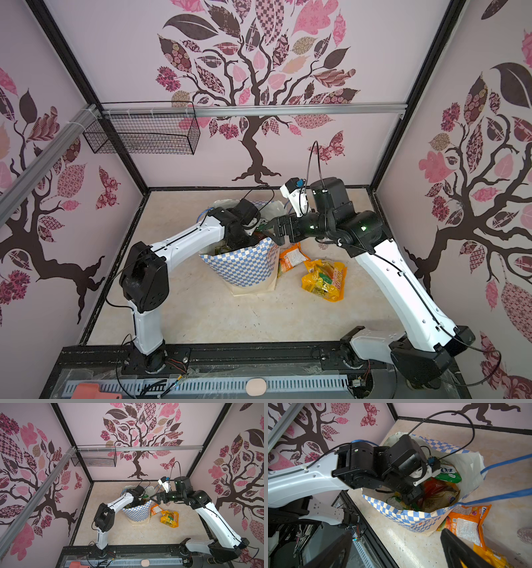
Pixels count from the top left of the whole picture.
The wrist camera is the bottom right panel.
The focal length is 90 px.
Q1. Camera distance of the green packet seen at (449, 474), in inches?
A1. 12.3

Q2. How far would the fingers have to move in a straight line to touch the gold-brown packet seen at (436, 501), in inches?
A2. 10.3

Q3. How big is the sideways gap from the hand to the green packet seen at (449, 474), and which way, in inches?
A3. right by 6.9

